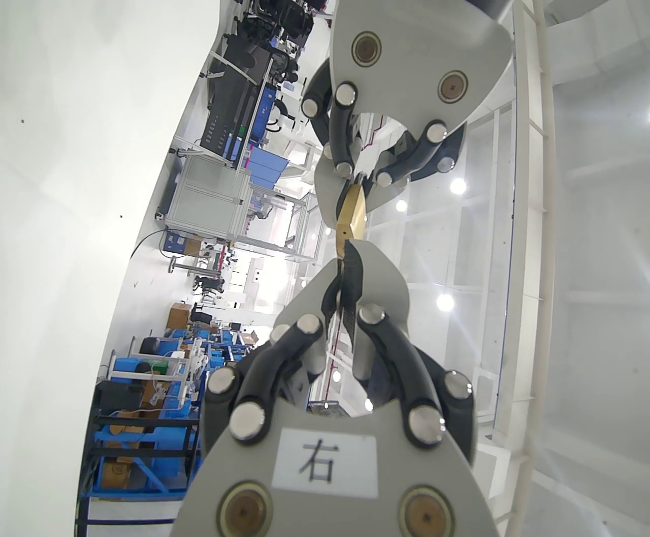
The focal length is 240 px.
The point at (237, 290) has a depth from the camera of 580.3cm.
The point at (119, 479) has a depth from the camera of 194.9cm.
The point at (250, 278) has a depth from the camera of 590.0cm.
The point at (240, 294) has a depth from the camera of 580.0cm.
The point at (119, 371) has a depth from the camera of 224.2cm.
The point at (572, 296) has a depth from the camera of 293.6cm.
